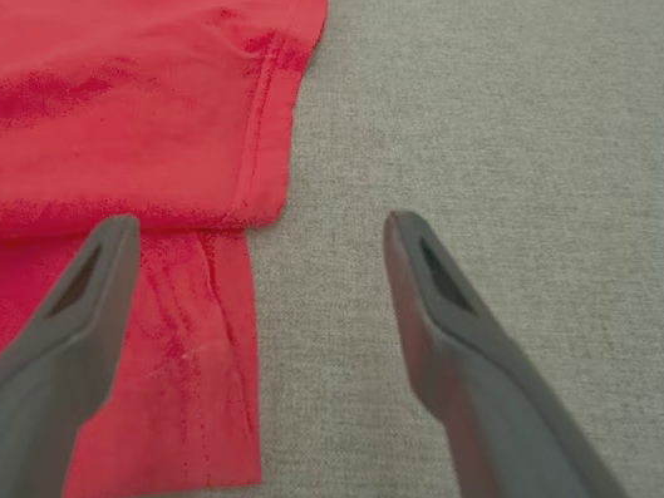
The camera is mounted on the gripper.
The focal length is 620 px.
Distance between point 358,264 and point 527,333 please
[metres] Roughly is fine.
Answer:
approx 0.05m
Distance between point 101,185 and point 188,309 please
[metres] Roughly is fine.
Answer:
approx 0.04m
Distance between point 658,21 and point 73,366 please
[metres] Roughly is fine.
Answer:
approx 0.33m
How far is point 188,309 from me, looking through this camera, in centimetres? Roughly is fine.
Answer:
Approximately 17cm.
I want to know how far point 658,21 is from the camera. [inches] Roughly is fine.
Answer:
Close to 12in.
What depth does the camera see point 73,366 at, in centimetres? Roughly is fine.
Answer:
8cm, roughly.
